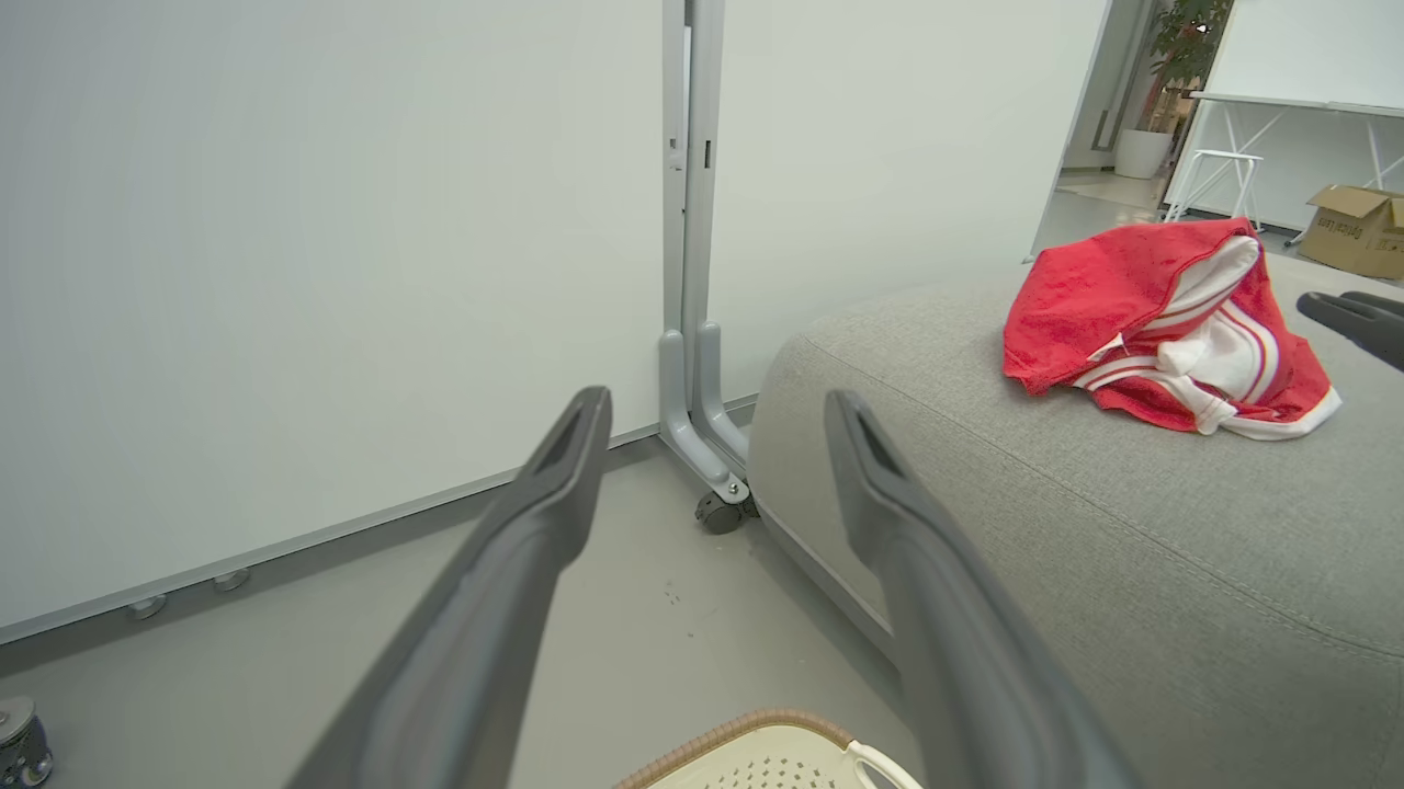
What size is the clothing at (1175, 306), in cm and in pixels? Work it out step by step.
Real size ≈ 16.5 cm
Edge pixels: (1168, 429), (1180, 222)
Size in the image = √((1180 - 1168)² + (429 - 222)²) = 207 px
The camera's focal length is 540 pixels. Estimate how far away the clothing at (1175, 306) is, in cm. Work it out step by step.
Distance from the camera = focal length · real size / size in the image = 540 · 16.5 / 207 = 43.0 cm
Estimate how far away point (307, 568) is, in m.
0.683
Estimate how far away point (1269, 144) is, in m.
2.930
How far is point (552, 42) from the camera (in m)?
0.563
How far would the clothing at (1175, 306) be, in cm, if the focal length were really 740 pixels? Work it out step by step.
Distance from the camera = focal length · real size / size in the image = 740 · 16.5 / 207 = 59.0 cm
